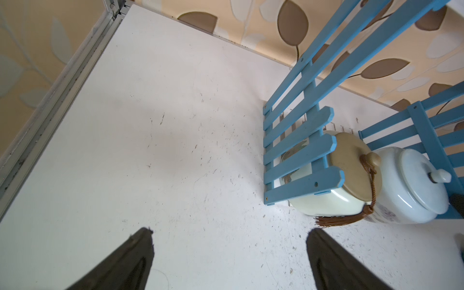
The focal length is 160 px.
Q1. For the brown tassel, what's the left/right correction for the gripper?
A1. Right 0.166 m.

